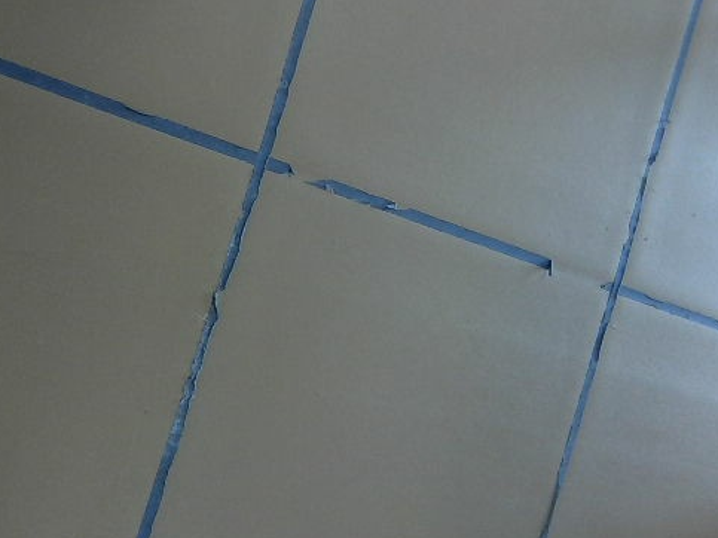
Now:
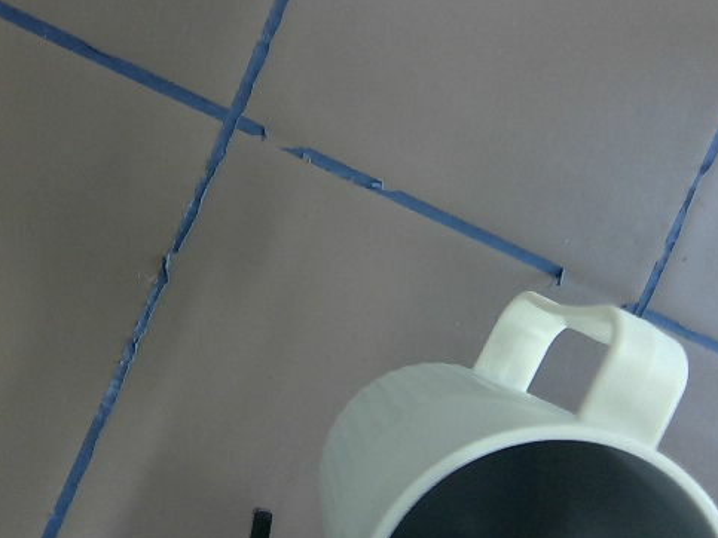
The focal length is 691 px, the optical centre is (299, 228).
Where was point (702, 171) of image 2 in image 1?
[650, 162]
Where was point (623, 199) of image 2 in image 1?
[592, 194]
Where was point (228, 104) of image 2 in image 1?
[257, 148]
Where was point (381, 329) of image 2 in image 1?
[407, 336]
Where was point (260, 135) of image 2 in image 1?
[288, 173]
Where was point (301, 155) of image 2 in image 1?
[324, 187]
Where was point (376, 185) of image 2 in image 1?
[391, 206]
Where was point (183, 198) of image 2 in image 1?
[225, 239]
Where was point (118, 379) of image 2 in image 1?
[182, 417]
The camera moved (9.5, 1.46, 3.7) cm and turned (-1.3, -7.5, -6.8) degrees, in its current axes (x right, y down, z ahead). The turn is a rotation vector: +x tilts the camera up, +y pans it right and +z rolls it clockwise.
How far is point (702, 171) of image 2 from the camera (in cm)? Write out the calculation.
Match in image 1: (650, 162)
Lens distortion: small
Without the rotation = (650, 162) rotated by (1.3, 7.5, 6.8) degrees = (780, 191)
Shift in x = 780 - 702 = 78 px
Pixels from centre = 780 - 299 = 481 px
Depth = (focal length * move right - pixels from centre * move ahead) / shift = (691 * 9.5 - 481 * 3.7) / 78 = (6564.5 - 1779.7) / 78 = 4784.8 / 78 = 61.3 cm
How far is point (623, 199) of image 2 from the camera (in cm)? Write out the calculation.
Match in image 1: (592, 194)
Lens distortion: small
Without the rotation = (592, 194) rotated by (1.3, 7.5, 6.8) degrees = (709, 218)
Shift in x = 709 - 623 = 86 px
Pixels from centre = 709 - 299 = 410 px
Depth = (focal length * move right - pixels from centre * move ahead) / shift = (691 * 9.5 - 410 * 3.7) / 86 = (6564.5 - 1517) / 86 = 5047.5 / 86 = 58.7 cm
